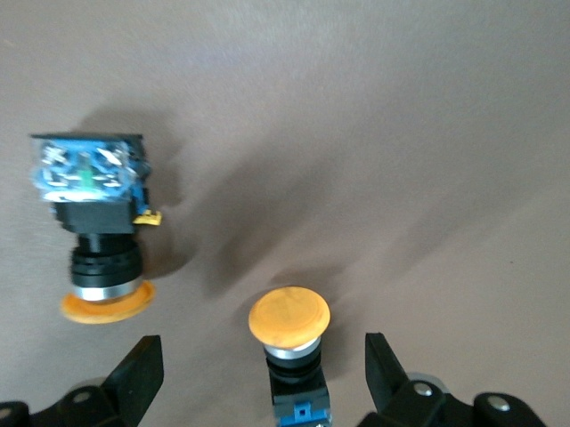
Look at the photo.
Q: In the gripper's frame of reference, is the yellow button at (289, 325) up or down from the jaws' axis, and how much?
A: 0.010 m up
Q: Relative to where the hand is now, is the yellow button at (289, 325) left or right?
[1] left
[2] right
A: [2] right
